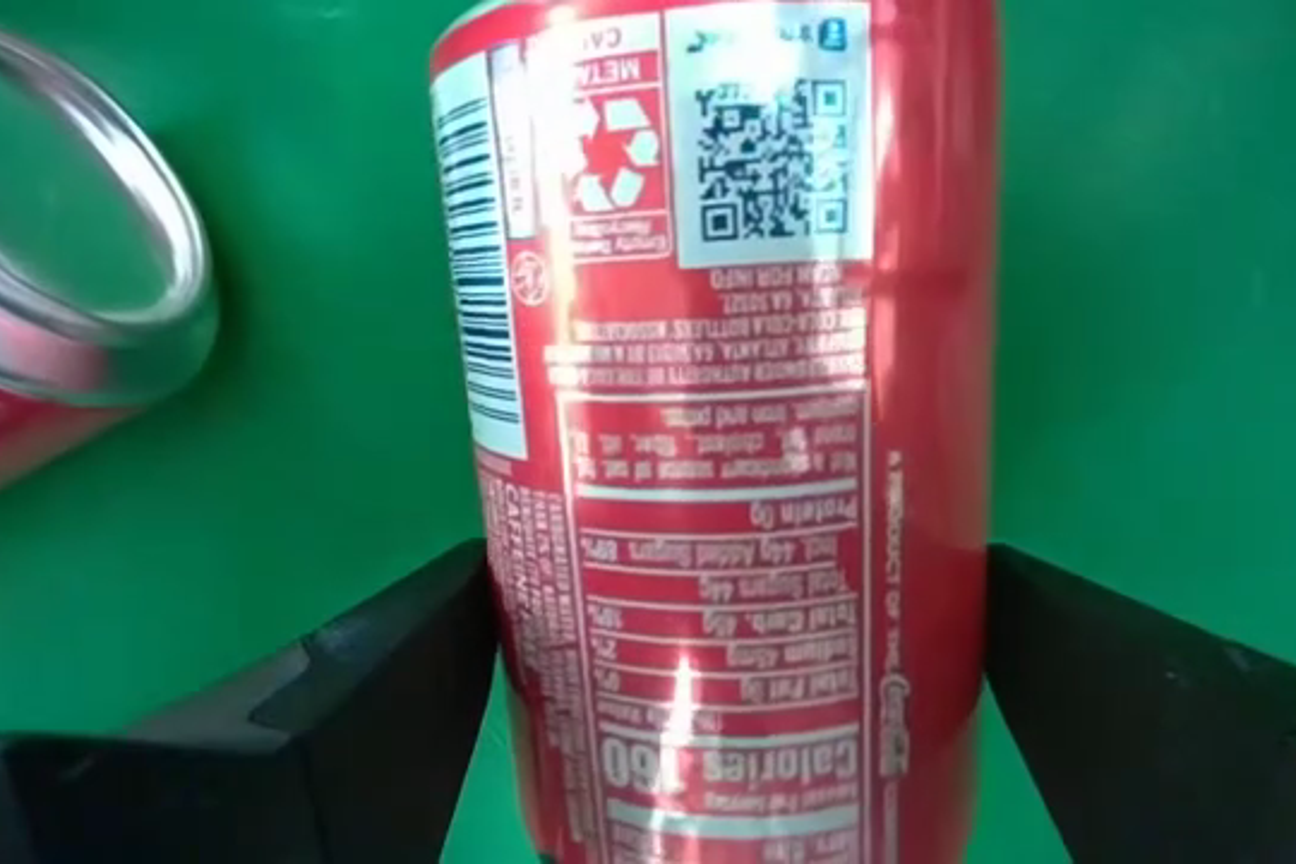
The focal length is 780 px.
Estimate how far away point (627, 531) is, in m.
0.07
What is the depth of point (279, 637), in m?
0.15
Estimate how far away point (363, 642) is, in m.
0.07
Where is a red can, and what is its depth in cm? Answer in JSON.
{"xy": [733, 409], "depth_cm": 7.1}
